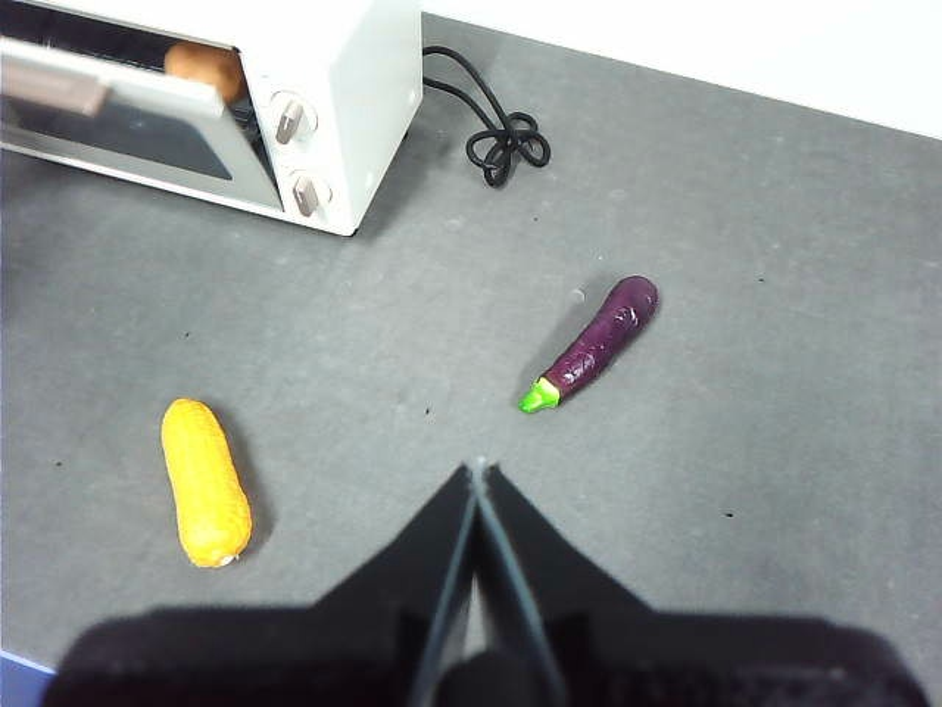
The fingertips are 36 cm off the tabletop.
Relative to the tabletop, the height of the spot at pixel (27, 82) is 17 cm.
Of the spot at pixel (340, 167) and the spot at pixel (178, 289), the spot at pixel (340, 167) is higher.
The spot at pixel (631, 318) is 4 cm above the tabletop.
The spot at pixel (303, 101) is 17 cm above the tabletop.
